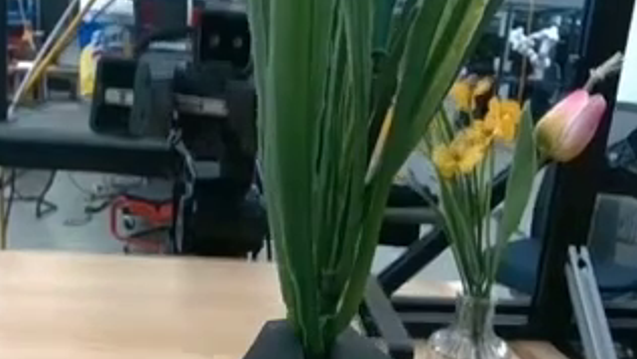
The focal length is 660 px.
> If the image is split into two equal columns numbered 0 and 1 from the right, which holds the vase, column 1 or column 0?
column 0
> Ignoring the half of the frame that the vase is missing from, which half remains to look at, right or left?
right
